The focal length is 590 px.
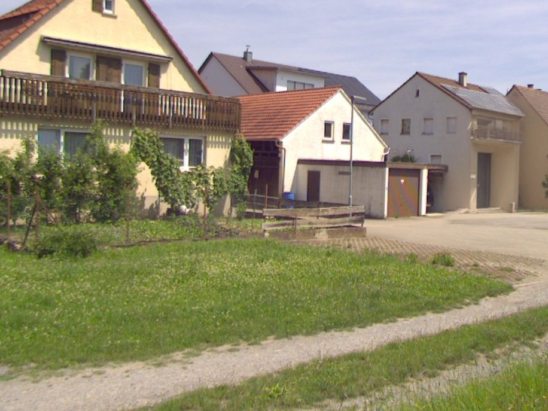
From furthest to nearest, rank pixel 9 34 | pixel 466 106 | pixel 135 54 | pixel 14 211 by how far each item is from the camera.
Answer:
pixel 466 106 > pixel 135 54 > pixel 9 34 > pixel 14 211

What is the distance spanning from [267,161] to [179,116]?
32.6 feet

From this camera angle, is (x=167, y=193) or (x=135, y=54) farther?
(x=135, y=54)

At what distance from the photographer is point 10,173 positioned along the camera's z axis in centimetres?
1701

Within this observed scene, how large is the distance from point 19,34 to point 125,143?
16.0 feet

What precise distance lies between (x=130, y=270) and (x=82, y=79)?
10976mm

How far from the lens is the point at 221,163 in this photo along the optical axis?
23557 mm

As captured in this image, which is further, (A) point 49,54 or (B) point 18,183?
(A) point 49,54

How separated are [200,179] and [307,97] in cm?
1324

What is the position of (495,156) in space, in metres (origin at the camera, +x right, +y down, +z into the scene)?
(16.72, -3.55, 43.62)

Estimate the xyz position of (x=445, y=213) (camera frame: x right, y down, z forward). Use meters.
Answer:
(8.81, 0.38, 29.86)

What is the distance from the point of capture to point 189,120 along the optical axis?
73.0 feet

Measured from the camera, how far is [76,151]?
20.3 m

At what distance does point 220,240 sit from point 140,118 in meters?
8.36

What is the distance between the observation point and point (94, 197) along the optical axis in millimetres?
18836

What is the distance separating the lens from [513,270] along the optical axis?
475 inches

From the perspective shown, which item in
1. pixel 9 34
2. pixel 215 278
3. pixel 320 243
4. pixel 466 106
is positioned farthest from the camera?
pixel 466 106

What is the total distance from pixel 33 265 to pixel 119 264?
1.48m

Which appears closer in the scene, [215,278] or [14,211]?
[215,278]

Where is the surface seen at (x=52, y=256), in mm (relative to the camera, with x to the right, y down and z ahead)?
(-4196, 935, 11684)

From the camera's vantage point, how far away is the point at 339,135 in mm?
32855

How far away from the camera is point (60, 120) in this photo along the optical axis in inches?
767

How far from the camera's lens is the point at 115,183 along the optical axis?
757 inches
